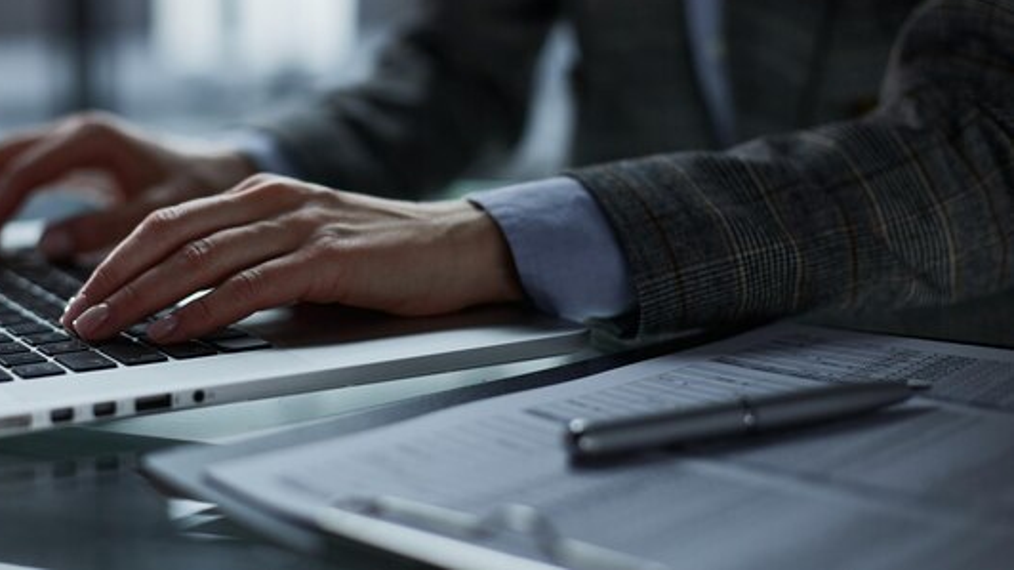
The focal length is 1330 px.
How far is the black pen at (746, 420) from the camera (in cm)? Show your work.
Opposite edges: (563, 441), (929, 388)
Real span across the view ≈ 13.2 cm
Span in pixels = √((929 - 563)² + (441 - 388)²) = 370 px
Depth = focal length · real span / span in pixels = 1330 · 13.2 / 370 = 47.4 cm
